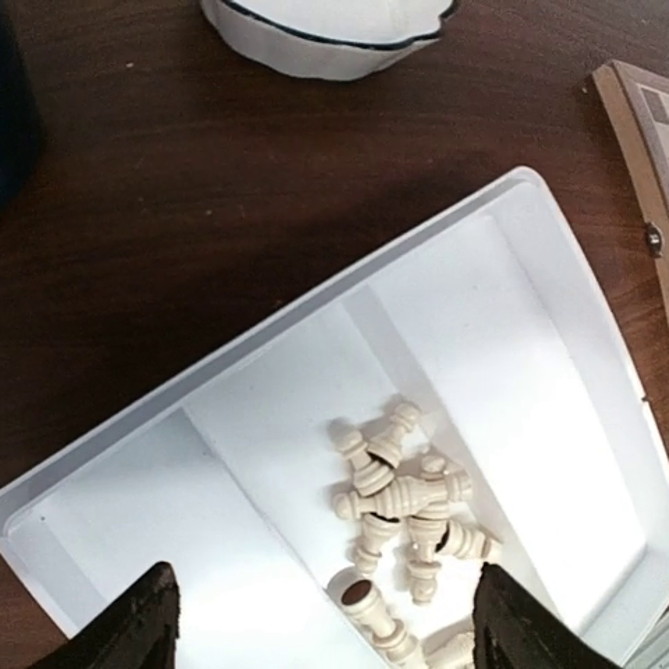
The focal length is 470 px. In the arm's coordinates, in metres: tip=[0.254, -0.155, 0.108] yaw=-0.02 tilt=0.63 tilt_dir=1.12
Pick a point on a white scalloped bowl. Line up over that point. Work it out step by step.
White scalloped bowl: pixel (340, 41)
Where the gripper would land: (259, 508)
Gap right in the image ≈ 0.020 m
Gap up in the image ≈ 0.192 m
Image right, in the arm's axes = (cos(yaw), sin(yaw)) = (cos(-0.02), sin(-0.02)) = (1.000, -0.020)
Image up, in the arm's axes = (-sin(yaw), cos(yaw)) = (0.020, 1.000)
Move = gap right · image right + gap up · image up = 0.020 · (1.000, -0.020) + 0.192 · (0.020, 1.000) = (0.024, 0.192) m
Goal = tip + move = (0.254, -0.155) + (0.024, 0.192) = (0.278, 0.037) m
Length of the move = √(0.024² + 0.192²) = 0.193 m
Lined up already (within 0.02 m)? 0.193 ≥ 0.02, so no
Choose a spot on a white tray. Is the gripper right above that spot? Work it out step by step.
White tray: pixel (480, 319)
Where the gripper would land: (259, 508)
Gap right in the image ≈ 0.106 m
Gap up in the image ≈ 0.085 m
Image right, in the arm's axes = (cos(yaw), sin(yaw)) = (cos(-0.02), sin(-0.02)) = (1.000, -0.020)
Image up, in the arm's axes = (-sin(yaw), cos(yaw)) = (0.020, 1.000)
Move = gap right · image right + gap up · image up = 0.106 · (1.000, -0.020) + 0.085 · (0.020, 1.000) = (0.108, 0.083) m
Goal = tip + move = (0.254, -0.155) + (0.108, 0.083) = (0.362, -0.072) m
Length of the move = √(0.108² + 0.083²) = 0.136 m
Lined up (within 0.02 m)? 0.136 ≥ 0.02, so no
